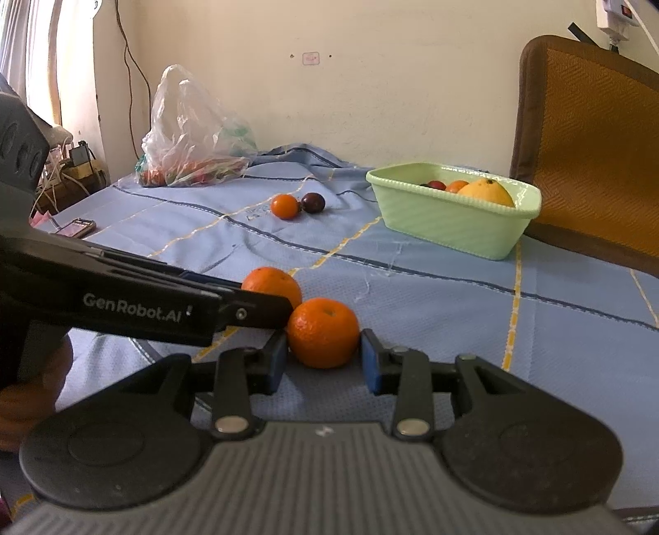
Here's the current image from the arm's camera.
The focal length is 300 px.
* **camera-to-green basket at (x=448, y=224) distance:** 0.252 m
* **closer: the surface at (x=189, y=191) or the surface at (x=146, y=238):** the surface at (x=146, y=238)
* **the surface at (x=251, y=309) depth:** 0.140 m
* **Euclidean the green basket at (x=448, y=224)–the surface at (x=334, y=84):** 0.356 m
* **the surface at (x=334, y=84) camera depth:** 0.463 m
